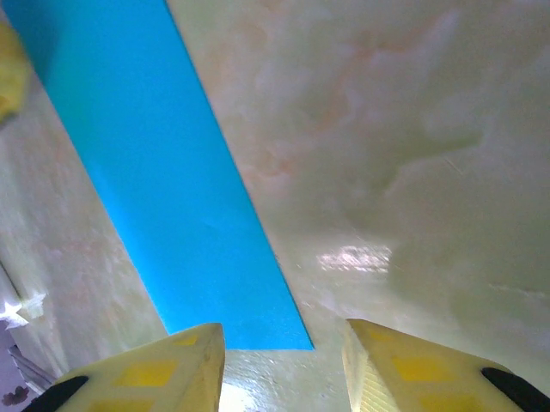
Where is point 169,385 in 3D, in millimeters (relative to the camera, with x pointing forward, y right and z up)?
(62, -20, -34)

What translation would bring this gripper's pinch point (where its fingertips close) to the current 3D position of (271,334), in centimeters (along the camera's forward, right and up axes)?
(5.1, -0.4, -1.9)

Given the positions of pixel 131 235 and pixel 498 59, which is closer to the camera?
pixel 498 59

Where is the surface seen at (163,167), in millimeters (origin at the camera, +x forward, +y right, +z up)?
(147, -50, 17)

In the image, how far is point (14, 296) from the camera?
1.317 feet

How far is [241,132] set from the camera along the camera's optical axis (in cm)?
11.5

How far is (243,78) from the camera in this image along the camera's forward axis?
0.349ft

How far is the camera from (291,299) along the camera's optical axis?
0.423 ft

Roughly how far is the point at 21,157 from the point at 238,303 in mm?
212

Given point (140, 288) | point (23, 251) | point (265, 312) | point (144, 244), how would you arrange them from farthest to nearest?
point (23, 251) → point (140, 288) → point (144, 244) → point (265, 312)

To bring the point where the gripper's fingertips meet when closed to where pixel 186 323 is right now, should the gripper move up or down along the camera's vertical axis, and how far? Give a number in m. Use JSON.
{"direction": "down", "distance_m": 0.028}

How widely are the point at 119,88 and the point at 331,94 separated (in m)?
0.102

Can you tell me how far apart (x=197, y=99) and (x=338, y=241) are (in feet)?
0.234

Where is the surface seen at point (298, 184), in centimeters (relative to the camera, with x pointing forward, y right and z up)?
(10.8, 0.7, 0.7)

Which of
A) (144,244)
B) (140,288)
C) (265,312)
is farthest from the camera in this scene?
(140,288)

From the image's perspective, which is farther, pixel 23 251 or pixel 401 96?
pixel 23 251

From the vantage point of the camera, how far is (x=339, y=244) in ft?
0.353

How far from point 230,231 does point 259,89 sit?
57 millimetres

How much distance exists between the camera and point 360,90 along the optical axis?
8.7cm

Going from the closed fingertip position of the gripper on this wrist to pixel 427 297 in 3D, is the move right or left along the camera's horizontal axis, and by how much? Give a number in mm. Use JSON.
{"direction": "right", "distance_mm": 42}

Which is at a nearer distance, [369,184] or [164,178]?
[369,184]

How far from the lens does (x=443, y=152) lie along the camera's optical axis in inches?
3.17

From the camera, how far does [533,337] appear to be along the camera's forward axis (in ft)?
0.273

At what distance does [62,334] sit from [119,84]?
326mm

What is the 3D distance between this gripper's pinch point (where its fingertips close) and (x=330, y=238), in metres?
0.034

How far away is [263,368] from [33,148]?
208 mm

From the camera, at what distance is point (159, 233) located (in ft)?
0.552
